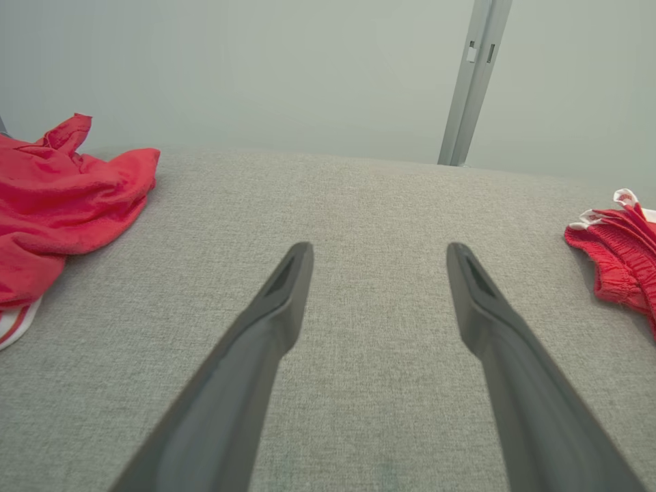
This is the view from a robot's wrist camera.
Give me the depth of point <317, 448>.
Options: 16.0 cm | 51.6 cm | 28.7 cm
16.0 cm
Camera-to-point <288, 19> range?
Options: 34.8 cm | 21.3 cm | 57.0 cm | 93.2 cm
57.0 cm
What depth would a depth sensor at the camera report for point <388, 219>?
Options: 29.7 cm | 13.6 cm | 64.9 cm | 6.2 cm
29.7 cm
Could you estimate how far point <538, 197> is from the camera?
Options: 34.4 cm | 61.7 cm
34.4 cm
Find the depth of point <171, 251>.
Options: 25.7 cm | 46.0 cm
25.7 cm
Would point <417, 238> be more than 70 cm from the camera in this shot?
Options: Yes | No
No
